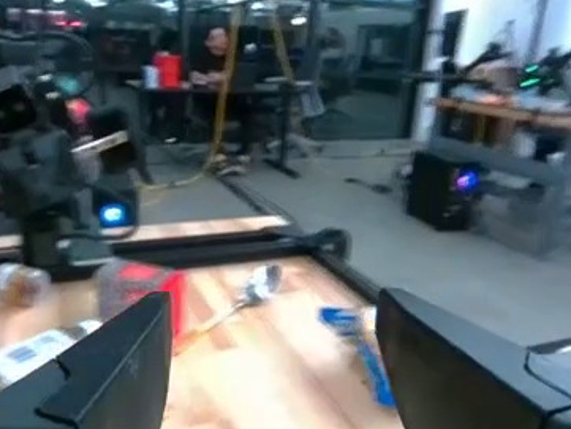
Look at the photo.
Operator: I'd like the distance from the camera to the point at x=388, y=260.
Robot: 309.8 centimeters
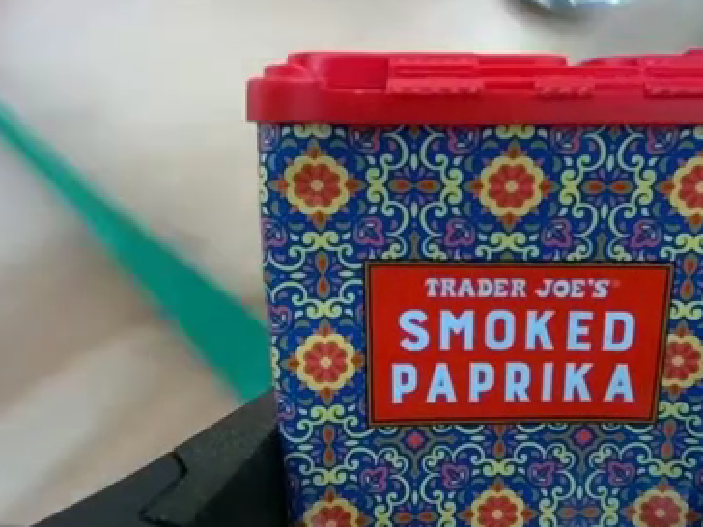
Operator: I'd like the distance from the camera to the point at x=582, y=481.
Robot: 7.7 centimeters
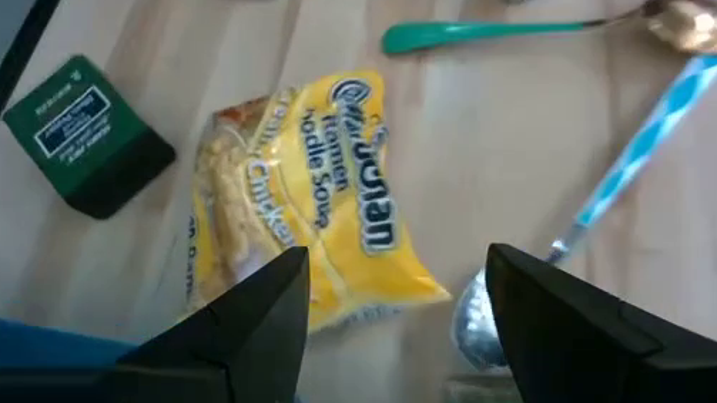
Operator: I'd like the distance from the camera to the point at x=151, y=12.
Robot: 32.1 centimeters
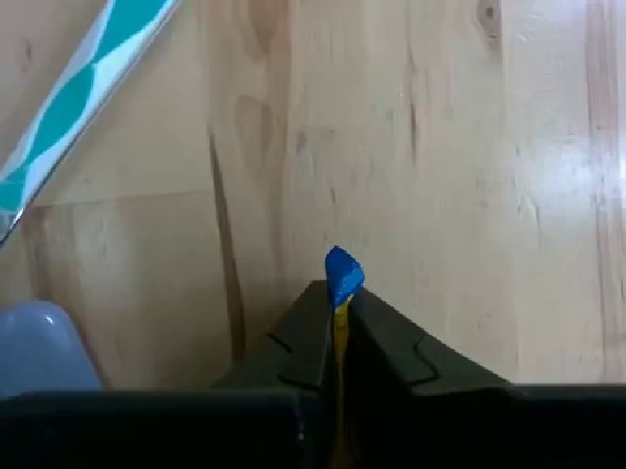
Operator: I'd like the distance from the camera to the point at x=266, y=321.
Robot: 11.4 centimeters
